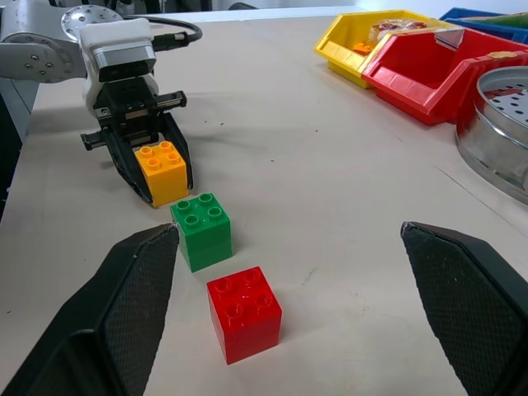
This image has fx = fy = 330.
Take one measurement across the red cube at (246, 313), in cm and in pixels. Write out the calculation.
True span ≈ 4.5 cm
Endpoints: (233, 274), (259, 352)
Span in the image = sqrt((259 - 233)^2 + (352 - 274)^2) = 82 px
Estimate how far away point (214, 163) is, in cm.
30.8
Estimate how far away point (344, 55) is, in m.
0.475
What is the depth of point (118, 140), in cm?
26.3
